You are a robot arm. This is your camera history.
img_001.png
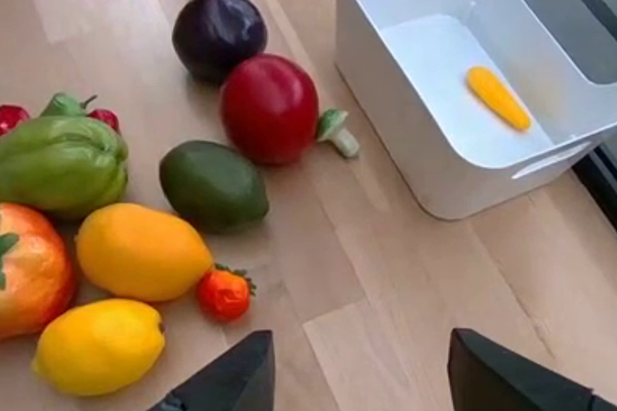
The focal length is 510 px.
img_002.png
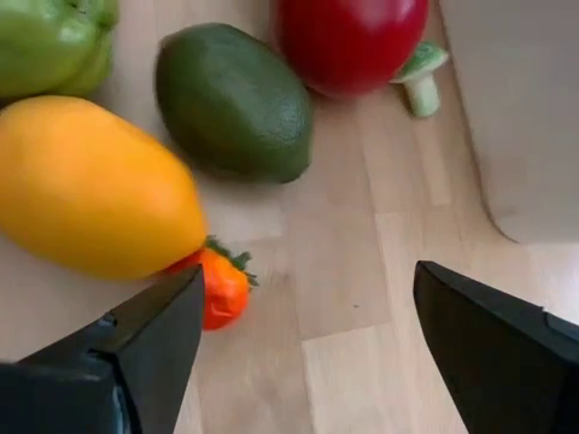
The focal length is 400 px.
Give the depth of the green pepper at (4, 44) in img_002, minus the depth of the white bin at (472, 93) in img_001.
-29.3 cm
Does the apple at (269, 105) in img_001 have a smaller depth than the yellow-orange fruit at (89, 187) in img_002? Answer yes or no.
No
